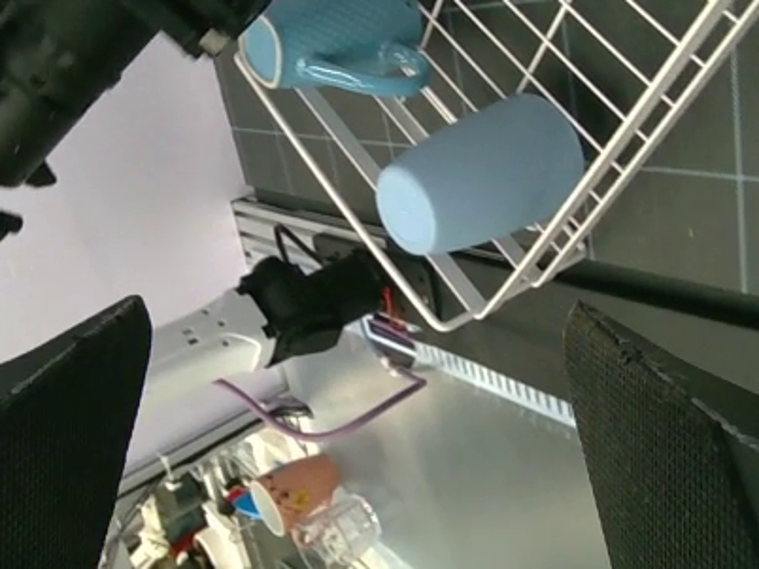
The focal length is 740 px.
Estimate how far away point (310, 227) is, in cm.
82.8
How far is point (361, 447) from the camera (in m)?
0.94
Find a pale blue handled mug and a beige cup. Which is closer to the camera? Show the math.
Pale blue handled mug: pixel (342, 27), depth: about 47.1 cm
Beige cup: pixel (287, 492), depth: about 97.1 cm
Comparison: 47.1 < 97.1
Answer: pale blue handled mug
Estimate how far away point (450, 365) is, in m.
0.70
